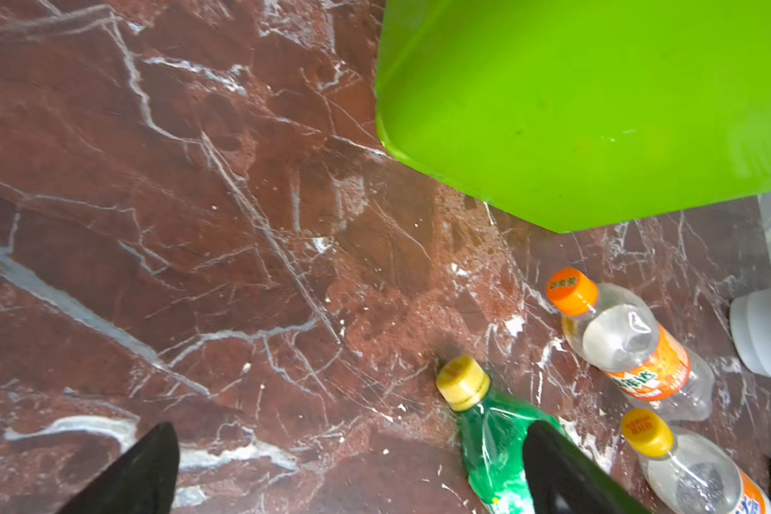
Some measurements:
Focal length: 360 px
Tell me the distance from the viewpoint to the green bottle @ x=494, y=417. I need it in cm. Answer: 22 cm
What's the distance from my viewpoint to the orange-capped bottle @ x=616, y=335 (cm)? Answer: 26 cm
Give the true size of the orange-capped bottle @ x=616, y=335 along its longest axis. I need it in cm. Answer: 16 cm
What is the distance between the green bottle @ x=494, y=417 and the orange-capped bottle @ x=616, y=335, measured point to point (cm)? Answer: 12 cm
